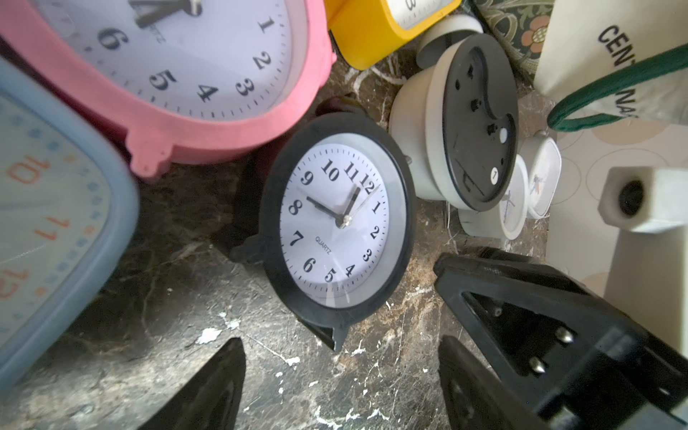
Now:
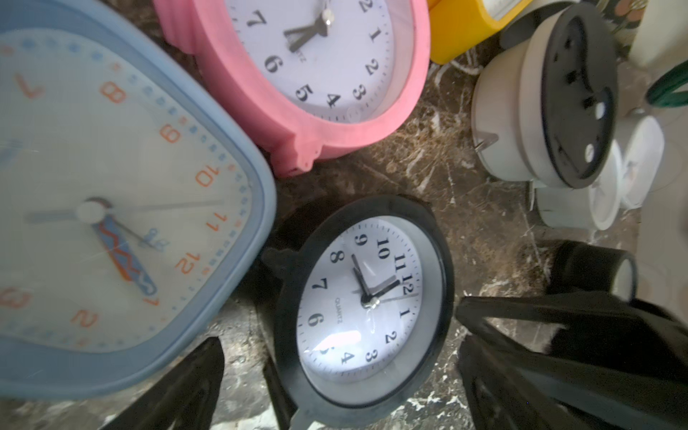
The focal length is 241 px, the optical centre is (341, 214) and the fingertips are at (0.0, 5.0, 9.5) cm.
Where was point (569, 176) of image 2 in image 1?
[474, 200]
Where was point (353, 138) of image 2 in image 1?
[221, 139]
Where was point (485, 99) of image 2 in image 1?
[398, 118]
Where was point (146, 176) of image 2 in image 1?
out of view
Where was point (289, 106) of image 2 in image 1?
[119, 94]
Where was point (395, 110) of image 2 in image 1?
[281, 112]
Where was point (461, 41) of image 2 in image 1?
[375, 48]
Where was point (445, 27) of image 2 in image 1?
[356, 31]
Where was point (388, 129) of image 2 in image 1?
[272, 133]
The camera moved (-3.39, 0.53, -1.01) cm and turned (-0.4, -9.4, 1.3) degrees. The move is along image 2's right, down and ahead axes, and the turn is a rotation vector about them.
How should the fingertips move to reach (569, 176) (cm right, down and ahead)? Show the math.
In image 1: (474, 200)
Lens distortion: small
Without the rotation = (474, 200) rotated by (0.4, 9.4, -1.3) degrees = (531, 193)
Disparity in x = 531 - 569 = -38 px
Pixels from centre = 531 - 341 = 190 px
Depth = (focal length * move right - pixels from centre * move ahead) / disparity = (241 * (-3.39) - 190 * (-1.01)) / (-38) = (-816.99 - (-191.9)) / (-38) = -625.09 / (-38) = 16.4 cm
Right of the camera ~ 15.6 cm
Down from the camera ~ -2.4 cm
From the fingertips = (right, down, depth) - fingertips = (15.6, -2.4, 16.4) - (0.0, 5.0, 9.5) = (15.6, -7.4, 6.9) cm
Between the fingers? no
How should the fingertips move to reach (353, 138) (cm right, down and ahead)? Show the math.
In image 1: (221, 139)
Lens distortion: small
Without the rotation = (221, 139) rotated by (0.4, 9.4, -1.3) degrees = (265, 144)
Disparity in x = 265 - 353 = -88 px
Pixels from centre = 265 - 341 = -76 px
Depth = (focal length * move right - pixels from centre * move ahead) / disparity = (241 * (-3.39) - (-76) * (-1.01)) / (-88) = (-816.99 - 76.76) / (-88) = -893.75 / (-88) = 10.2 cm
Right of the camera ~ 0.5 cm
Down from the camera ~ -3.0 cm
From the fingertips = (right, down, depth) - fingertips = (0.5, -3.0, 10.2) - (0.0, 5.0, 9.5) = (0.5, -8.0, 0.7) cm
Between the fingers? no
